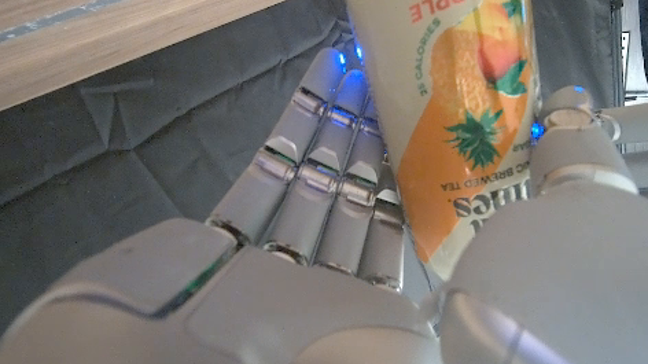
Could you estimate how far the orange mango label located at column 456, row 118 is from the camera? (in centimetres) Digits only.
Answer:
8.9
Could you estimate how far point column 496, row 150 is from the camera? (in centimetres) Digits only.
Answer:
9.2
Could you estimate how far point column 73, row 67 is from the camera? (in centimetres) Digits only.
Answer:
39.0
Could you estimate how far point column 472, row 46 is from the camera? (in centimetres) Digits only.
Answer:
8.2
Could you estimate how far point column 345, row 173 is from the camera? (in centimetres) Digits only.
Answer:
11.2
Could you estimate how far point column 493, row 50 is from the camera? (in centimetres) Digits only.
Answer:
8.3
